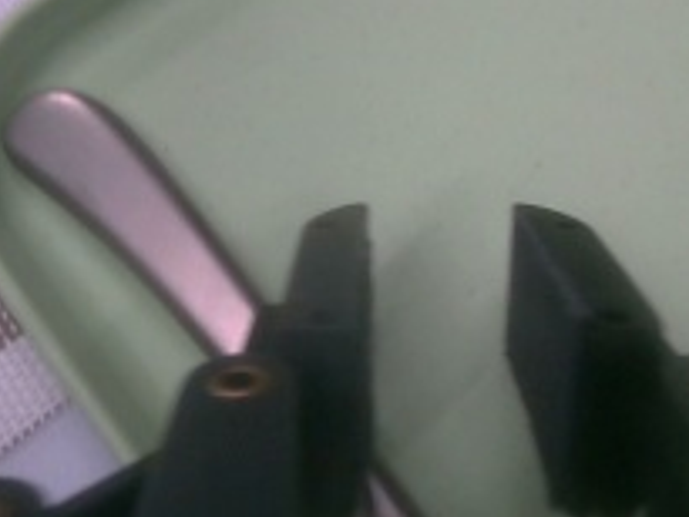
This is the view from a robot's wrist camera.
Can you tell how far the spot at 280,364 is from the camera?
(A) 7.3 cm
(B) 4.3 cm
A
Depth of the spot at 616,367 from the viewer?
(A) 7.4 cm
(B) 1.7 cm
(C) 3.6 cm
A
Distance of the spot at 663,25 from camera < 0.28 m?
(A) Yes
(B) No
A
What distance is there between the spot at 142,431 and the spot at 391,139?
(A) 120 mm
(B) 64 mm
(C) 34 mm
B
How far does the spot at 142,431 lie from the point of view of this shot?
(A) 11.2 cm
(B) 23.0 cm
A
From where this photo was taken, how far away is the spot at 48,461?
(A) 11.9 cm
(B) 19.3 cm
A
